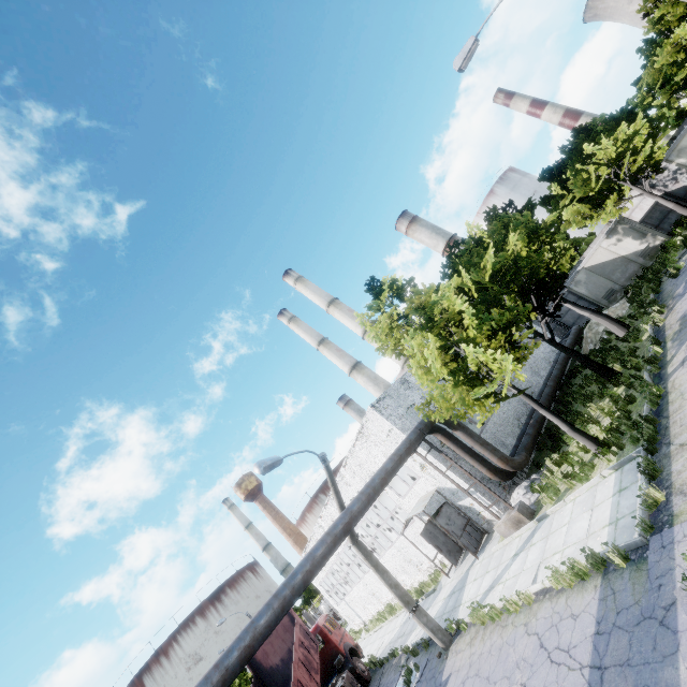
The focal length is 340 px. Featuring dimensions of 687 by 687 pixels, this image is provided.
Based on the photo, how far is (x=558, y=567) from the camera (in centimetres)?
916

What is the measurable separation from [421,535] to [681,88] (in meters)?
37.1

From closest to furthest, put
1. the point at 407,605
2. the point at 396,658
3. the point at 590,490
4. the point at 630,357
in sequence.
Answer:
the point at 590,490
the point at 407,605
the point at 630,357
the point at 396,658

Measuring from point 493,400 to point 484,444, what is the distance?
3.52 m

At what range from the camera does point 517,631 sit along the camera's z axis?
8.88 meters

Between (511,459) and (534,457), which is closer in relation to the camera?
(511,459)

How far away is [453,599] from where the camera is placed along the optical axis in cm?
1475

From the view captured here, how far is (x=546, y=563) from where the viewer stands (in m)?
9.84

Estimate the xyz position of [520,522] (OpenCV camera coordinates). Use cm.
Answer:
(669, 677, 1302)

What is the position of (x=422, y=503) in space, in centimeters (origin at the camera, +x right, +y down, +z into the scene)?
(392, 796, 1705)

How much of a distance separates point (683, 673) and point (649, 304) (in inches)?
636

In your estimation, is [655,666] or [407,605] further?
[407,605]

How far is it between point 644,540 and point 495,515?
25.5 feet

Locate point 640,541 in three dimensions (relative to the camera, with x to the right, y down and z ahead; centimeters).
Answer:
(598, 399, 692)

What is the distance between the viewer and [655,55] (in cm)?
2245

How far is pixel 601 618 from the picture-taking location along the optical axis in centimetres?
666

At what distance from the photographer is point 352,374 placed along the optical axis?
46.7 m

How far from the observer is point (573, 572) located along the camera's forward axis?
791 centimetres

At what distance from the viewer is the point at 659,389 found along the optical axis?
33.9 feet

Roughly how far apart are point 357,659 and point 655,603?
1828 cm

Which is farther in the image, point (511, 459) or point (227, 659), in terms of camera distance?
point (511, 459)

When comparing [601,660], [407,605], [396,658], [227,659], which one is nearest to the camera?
[601,660]

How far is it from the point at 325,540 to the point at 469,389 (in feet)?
23.5
